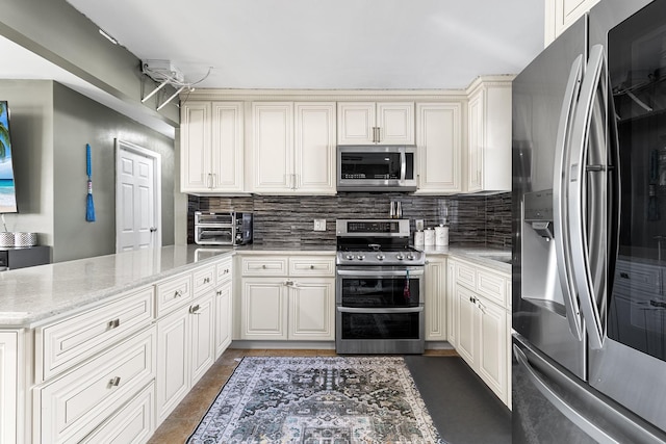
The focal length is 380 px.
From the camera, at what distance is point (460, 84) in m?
3.32

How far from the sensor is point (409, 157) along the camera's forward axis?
11.1 feet

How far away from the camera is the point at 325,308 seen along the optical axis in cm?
325

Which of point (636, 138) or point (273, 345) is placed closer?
point (636, 138)

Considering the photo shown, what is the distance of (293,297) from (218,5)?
2.21 metres

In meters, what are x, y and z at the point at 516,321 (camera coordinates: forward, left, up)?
(1.29, -0.63, -0.34)

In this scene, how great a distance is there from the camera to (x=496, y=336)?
7.39ft

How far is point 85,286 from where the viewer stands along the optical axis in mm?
1392

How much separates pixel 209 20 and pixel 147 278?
1.58m

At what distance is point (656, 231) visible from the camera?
27.4 inches

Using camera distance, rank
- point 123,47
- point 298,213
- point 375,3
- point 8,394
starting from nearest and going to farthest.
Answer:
1. point 8,394
2. point 375,3
3. point 123,47
4. point 298,213

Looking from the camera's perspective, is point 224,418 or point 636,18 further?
point 224,418

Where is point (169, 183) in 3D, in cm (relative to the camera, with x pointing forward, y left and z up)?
(518, 226, 53)

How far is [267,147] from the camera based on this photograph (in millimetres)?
3473

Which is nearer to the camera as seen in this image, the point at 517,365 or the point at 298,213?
the point at 517,365

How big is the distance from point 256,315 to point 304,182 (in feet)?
4.14

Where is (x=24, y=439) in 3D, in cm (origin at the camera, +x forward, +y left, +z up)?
(104, 86, -60)

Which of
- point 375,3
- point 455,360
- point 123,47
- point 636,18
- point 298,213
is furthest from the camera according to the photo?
point 298,213

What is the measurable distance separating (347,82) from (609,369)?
9.60 feet

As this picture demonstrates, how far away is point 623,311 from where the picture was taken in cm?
77

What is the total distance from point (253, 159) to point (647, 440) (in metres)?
3.22

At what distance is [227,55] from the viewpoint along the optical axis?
274cm

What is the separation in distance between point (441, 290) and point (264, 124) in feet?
7.12
